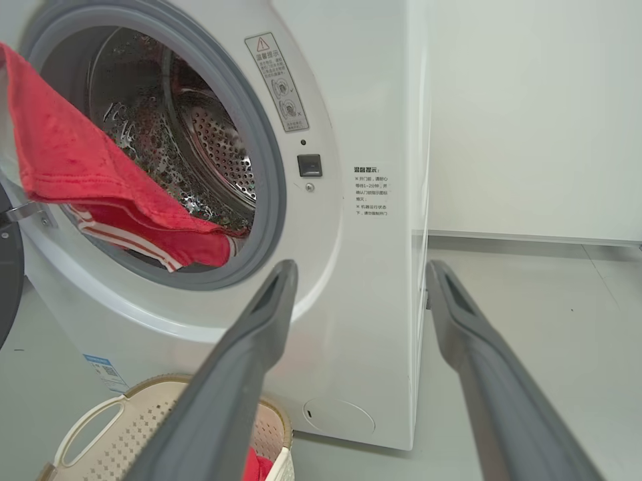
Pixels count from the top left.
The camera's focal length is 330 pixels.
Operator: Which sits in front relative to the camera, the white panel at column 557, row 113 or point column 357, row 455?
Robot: Point column 357, row 455 is closer to the camera.
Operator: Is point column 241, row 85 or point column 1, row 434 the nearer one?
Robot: That would be point column 241, row 85.
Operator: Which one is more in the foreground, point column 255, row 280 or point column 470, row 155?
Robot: Point column 255, row 280 is the nearer one.
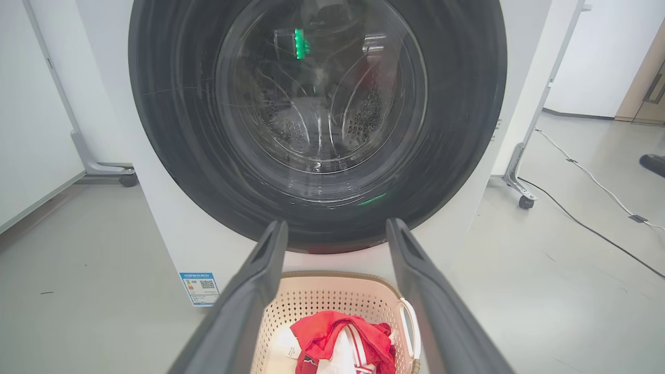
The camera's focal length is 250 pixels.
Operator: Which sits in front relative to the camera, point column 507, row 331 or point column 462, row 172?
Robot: Point column 462, row 172 is closer to the camera.
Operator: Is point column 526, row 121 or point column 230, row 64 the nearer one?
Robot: That would be point column 230, row 64.
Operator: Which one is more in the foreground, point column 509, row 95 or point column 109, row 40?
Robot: Point column 109, row 40 is the nearer one.
